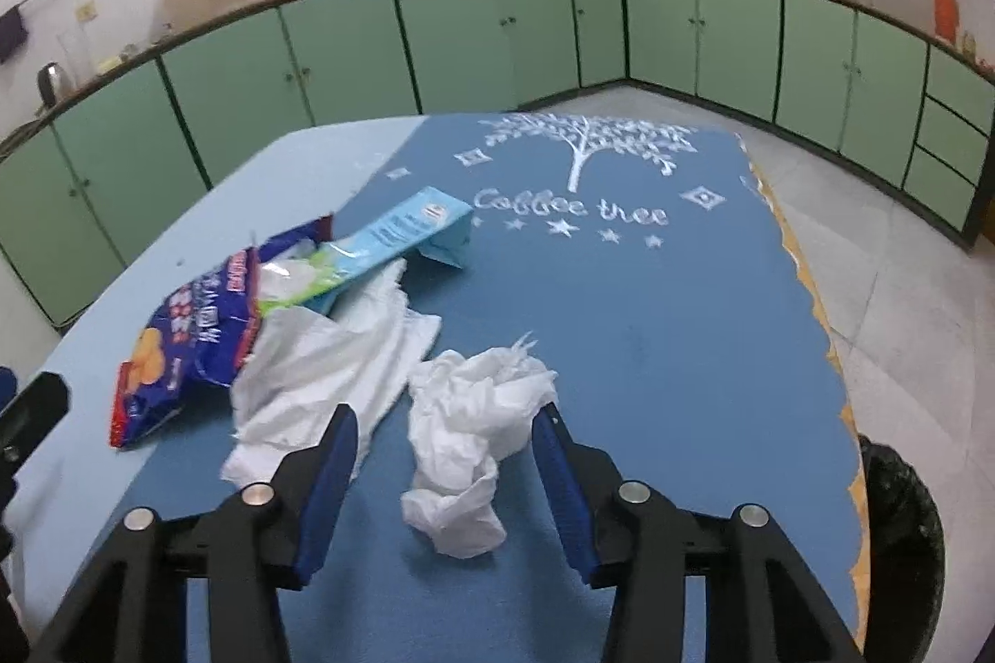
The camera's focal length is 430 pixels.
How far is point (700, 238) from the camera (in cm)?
22.2
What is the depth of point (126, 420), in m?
0.181
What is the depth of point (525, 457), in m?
0.149
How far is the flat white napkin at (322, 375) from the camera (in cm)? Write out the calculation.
Real size ≈ 6.0 cm
Edge pixels: (258, 335), (385, 414)
Size in the image = √((385 − 258)² + (414 − 335)²) = 150 px
Distance from the camera = focal length × real size / size in the image = 430 × 6.0 / 150 = 17.2 cm
